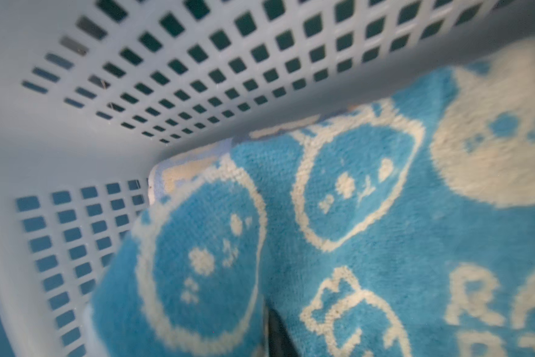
The gripper needs to line up with the cloth at x=366, y=219; what side-to-side move does that take?
=> Right: 5.6 centimetres
my fingertips and the white basket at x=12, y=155: how far apart?
=> 12.3 centimetres
By how much should the gripper move forward to bring its tips level with the cloth at x=366, y=219?
=> 1.2 centimetres
